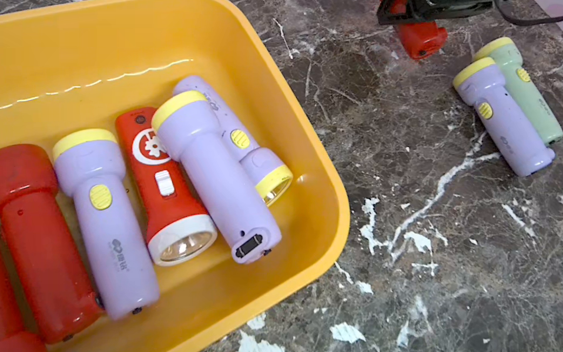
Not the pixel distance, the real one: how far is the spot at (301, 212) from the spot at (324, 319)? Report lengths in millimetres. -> I get 78 millimetres.
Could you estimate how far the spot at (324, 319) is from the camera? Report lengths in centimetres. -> 31.0 centimetres, roughly.
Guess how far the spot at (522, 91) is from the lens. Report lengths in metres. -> About 0.416 metres from the camera.
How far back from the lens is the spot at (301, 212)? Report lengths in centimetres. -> About 31.9 centimetres.
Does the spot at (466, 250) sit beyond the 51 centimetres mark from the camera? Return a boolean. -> False
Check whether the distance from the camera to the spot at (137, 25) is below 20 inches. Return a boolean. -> True
